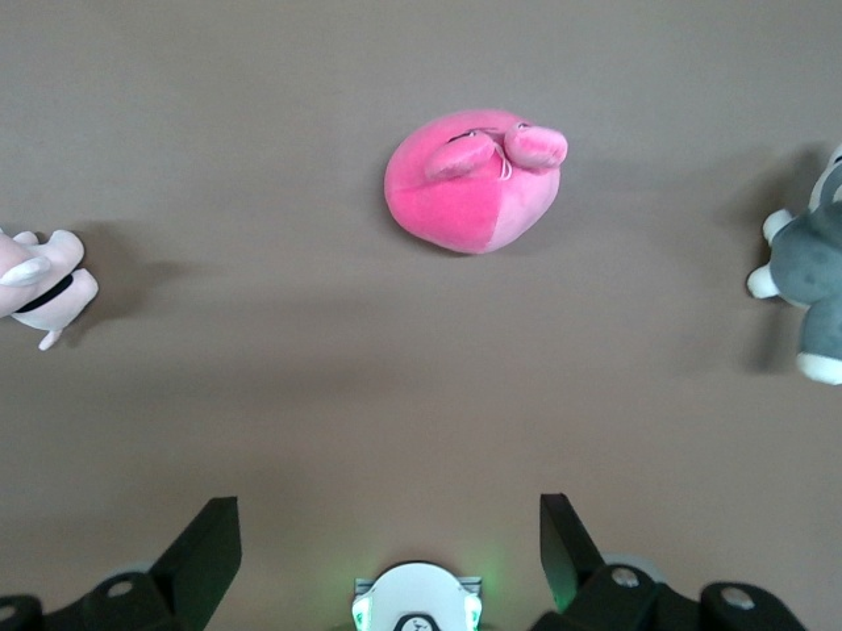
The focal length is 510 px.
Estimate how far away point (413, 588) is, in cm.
69.7
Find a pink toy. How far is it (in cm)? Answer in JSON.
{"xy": [475, 176], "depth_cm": 47.7}
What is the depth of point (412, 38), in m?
0.59
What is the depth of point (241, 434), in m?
0.69
